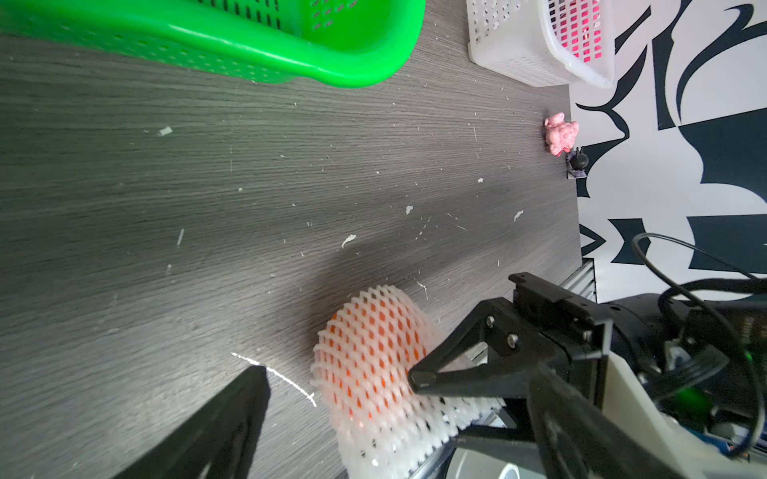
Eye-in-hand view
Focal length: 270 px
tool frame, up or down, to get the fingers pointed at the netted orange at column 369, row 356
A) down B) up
A)
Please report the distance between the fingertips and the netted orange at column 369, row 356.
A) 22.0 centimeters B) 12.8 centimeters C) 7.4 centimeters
C)
